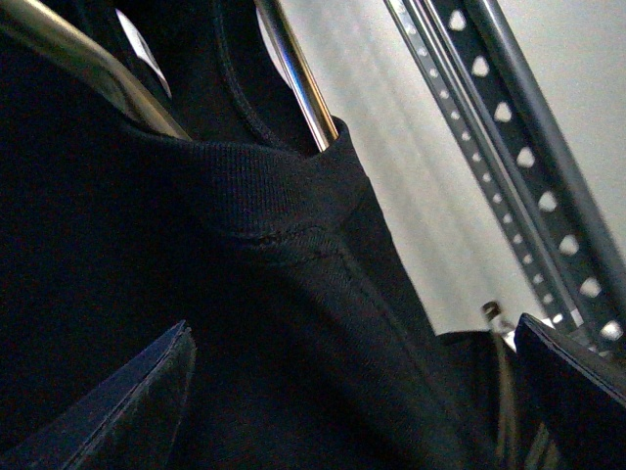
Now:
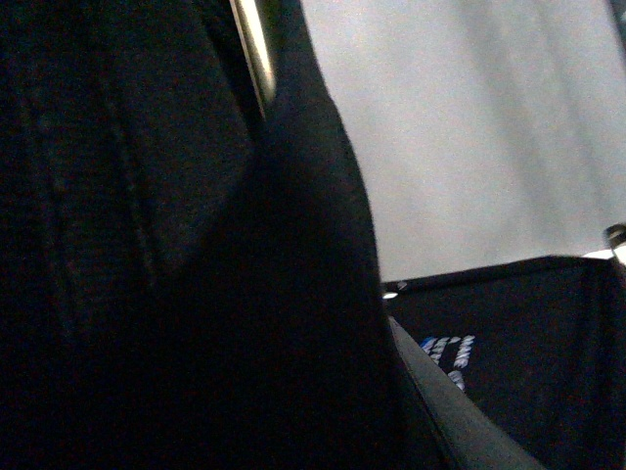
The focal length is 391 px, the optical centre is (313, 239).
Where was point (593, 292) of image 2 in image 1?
[482, 357]
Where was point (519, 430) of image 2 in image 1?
out of view
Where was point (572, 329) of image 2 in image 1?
[471, 389]
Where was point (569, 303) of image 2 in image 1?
[467, 368]
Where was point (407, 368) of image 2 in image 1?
on the gripper
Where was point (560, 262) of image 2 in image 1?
[458, 337]
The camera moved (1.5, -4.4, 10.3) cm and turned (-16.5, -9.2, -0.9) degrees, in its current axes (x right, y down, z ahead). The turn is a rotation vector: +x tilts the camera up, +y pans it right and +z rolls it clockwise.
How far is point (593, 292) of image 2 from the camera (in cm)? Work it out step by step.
Match in image 1: (482, 357)
Lens distortion: small
Without the rotation = (482, 357) rotated by (16.5, 9.2, 0.9) degrees = (552, 249)
Disparity in y = 249 - 292 = -43 px
Pixels from centre = 249 - 239 = 10 px
Depth = (focal length * move down - pixels from centre * move ahead) / disparity = (391 * (-4.4) - 10 * 10.3) / (-43) = (-1720.4 - 103) / (-43) = -1823.4 / (-43) = 42.4 cm
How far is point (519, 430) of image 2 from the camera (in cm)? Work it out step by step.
Match in image 1: out of view, so can't triangulate
Depth by eye: about 38.9 cm
